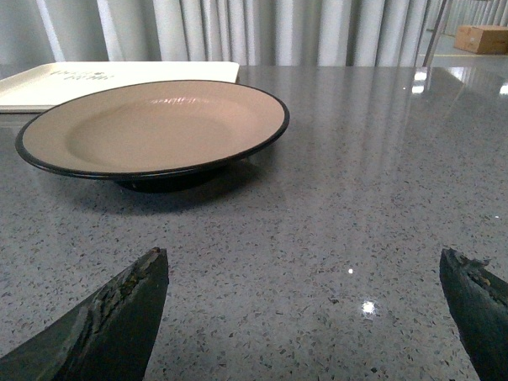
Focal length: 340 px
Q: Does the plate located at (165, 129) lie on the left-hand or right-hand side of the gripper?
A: Left.
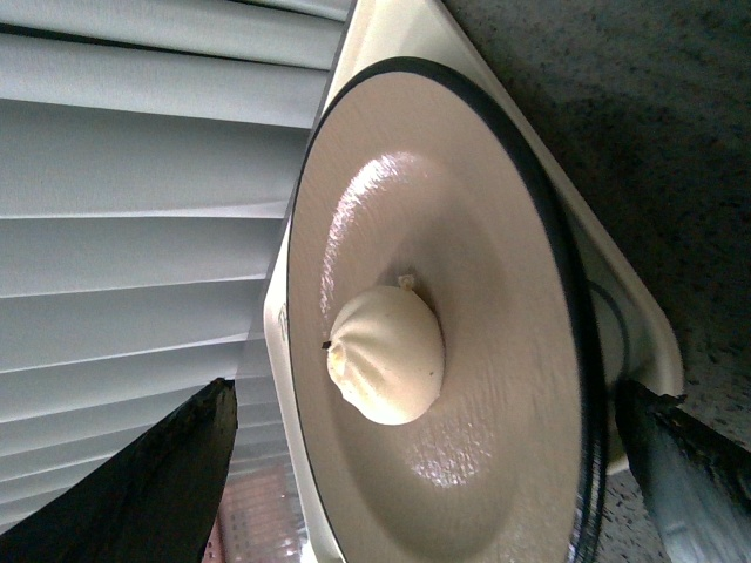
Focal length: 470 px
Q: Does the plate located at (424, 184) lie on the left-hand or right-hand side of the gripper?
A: Right.
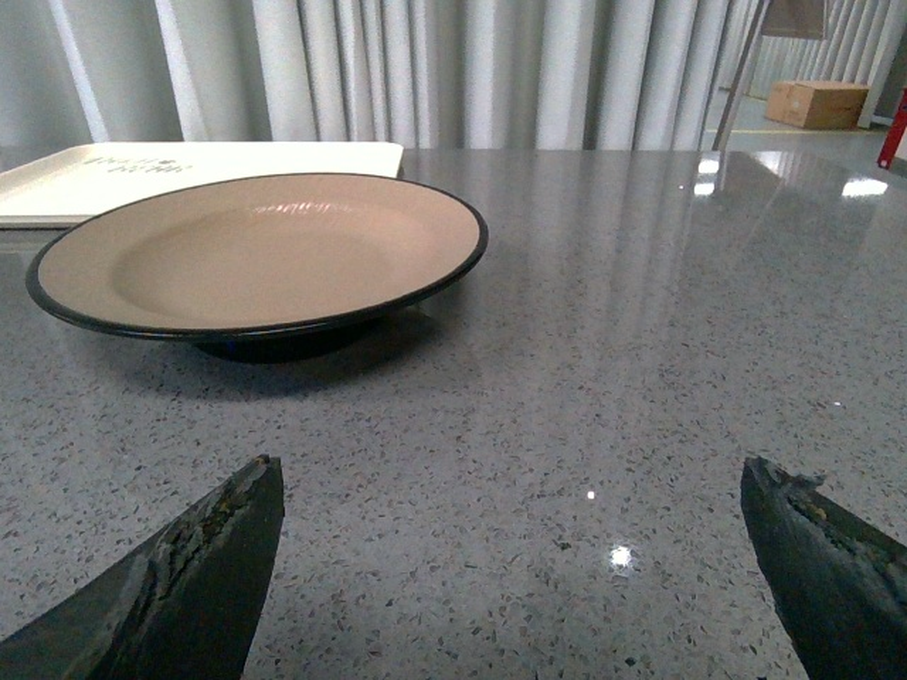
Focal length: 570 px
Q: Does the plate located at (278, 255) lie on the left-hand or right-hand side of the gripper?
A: Left.
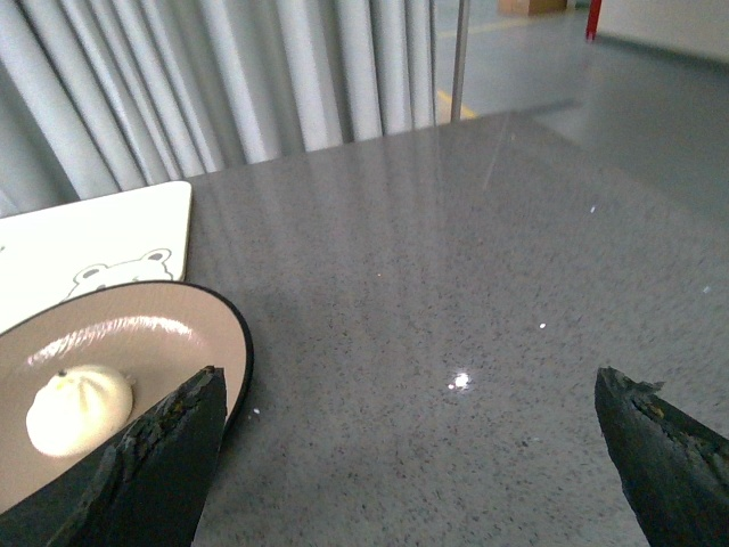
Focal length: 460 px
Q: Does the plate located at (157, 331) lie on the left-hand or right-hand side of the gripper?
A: Left.
